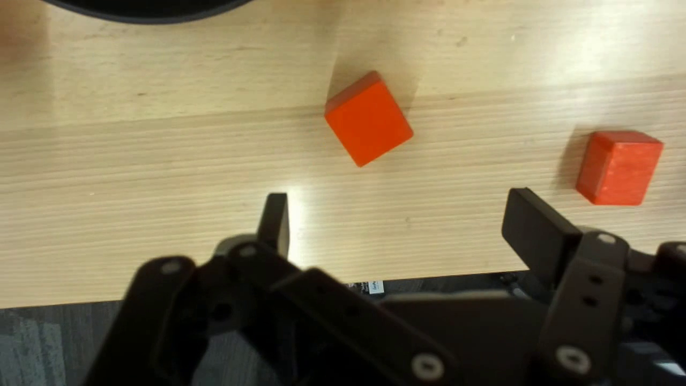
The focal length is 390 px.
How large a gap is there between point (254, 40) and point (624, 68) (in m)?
0.207

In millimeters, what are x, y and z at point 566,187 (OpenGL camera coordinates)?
(142, 5, -252)

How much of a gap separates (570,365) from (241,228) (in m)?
0.234

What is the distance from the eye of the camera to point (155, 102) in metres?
0.239

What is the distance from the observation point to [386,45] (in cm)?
22.0

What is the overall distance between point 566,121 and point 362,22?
0.133 m

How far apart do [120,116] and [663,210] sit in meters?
0.349

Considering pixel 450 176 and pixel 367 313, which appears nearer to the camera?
pixel 367 313

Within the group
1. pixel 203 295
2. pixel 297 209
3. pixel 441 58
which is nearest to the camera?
pixel 203 295

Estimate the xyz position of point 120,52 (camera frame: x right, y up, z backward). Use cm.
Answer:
(-13.0, 8.3, -22.8)

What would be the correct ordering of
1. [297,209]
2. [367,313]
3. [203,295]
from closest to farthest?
[367,313]
[203,295]
[297,209]

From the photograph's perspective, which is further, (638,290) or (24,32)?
(24,32)

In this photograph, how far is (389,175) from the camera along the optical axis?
25.2 centimetres

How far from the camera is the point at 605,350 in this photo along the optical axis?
0.070 metres

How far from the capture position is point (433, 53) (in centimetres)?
22.0

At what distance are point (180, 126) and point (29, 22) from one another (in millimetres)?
98

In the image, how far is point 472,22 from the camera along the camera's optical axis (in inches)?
8.40

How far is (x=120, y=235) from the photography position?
27.9cm

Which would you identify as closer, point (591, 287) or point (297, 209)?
point (591, 287)

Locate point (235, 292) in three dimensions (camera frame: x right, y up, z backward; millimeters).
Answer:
(-29, -26, -103)

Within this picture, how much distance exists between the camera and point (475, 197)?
25.5 centimetres

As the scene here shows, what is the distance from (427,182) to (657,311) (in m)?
0.153

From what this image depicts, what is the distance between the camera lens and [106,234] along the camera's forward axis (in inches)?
10.97
